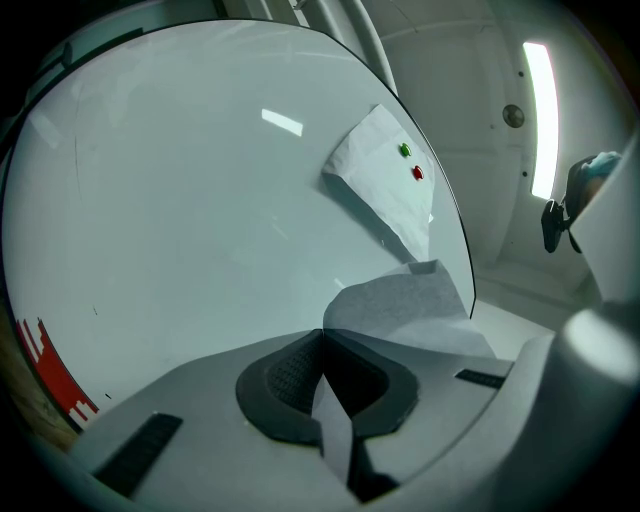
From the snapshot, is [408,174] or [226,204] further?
[408,174]

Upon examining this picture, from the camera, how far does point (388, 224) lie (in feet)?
0.563

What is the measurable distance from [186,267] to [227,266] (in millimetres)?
31

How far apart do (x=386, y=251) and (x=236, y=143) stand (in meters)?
0.200

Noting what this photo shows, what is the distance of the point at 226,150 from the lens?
0.103m

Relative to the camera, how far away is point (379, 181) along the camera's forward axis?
0.582 ft

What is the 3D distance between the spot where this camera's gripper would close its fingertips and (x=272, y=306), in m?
0.049

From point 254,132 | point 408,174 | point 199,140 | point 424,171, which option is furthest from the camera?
point 424,171

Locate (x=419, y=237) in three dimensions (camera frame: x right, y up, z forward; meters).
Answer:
(0.153, 0.028, 0.211)

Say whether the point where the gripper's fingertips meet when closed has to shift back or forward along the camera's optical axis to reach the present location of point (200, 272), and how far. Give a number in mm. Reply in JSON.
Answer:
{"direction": "back", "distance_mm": 19}

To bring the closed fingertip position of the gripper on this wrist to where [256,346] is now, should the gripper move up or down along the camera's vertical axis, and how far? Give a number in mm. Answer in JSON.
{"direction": "down", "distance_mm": 22}

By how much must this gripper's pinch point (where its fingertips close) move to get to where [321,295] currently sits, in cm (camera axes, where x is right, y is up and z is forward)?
(-0.8, 1.7, 2.4)

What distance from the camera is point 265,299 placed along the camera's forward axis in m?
0.111

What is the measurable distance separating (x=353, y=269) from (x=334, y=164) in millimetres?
115

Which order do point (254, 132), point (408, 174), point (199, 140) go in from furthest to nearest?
1. point (408, 174)
2. point (254, 132)
3. point (199, 140)

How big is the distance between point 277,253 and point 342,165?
118 mm

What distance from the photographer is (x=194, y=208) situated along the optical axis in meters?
0.091

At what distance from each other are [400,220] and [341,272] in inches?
4.55

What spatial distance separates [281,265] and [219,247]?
0.163ft

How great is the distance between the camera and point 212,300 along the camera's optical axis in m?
0.093

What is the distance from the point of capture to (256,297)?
0.356ft

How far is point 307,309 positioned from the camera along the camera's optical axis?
12.7 cm

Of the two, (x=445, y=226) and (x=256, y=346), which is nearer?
(x=256, y=346)

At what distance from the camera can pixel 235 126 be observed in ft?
0.350

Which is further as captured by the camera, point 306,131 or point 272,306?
point 306,131

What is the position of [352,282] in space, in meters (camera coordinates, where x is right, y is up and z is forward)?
(0.032, -0.028, 0.152)

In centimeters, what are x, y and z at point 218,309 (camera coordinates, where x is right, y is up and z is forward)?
(-7.5, -4.0, 9.4)
